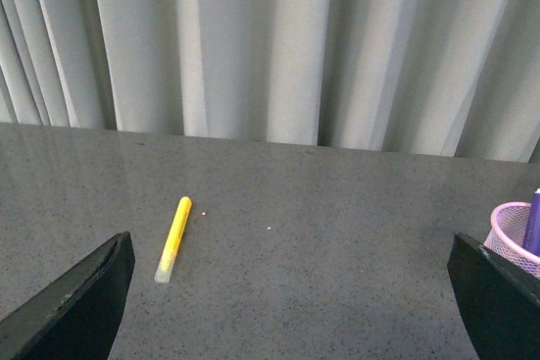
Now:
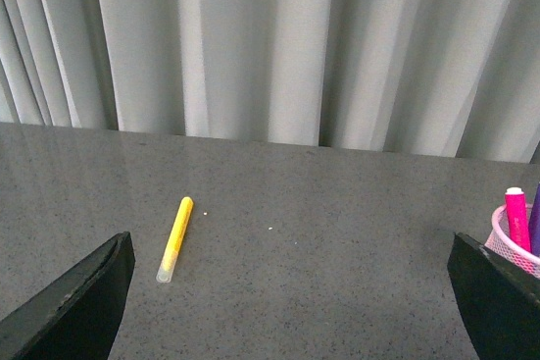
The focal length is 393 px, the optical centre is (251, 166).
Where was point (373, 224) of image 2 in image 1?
[372, 223]
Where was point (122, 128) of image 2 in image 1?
[120, 129]
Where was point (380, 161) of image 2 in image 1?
[379, 160]
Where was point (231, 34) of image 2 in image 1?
[229, 34]
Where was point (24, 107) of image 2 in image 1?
[22, 107]
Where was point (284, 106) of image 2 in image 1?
[283, 106]
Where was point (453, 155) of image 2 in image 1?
[452, 154]
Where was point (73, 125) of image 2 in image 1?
[72, 125]
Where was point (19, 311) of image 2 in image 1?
on the gripper
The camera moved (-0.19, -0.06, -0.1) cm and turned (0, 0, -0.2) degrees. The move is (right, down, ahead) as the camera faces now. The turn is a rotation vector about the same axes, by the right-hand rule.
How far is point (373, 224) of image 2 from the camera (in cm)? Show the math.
Match in image 1: (372, 223)
Lens distortion: small
Without the rotation = (372, 223) rotated by (0, 0, 0.2) degrees = (372, 223)
Shift in x = 372 - 373 = -1 px, too small to triangulate
Estimated depth ~ 50.1 cm
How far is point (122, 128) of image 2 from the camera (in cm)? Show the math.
Match in image 1: (120, 129)
Lens distortion: small
Without the rotation = (120, 129) rotated by (0, 0, 0.2) degrees = (120, 129)
Shift in x = 120 - 122 = -2 px, too small to triangulate
Estimated depth ~ 68.1 cm
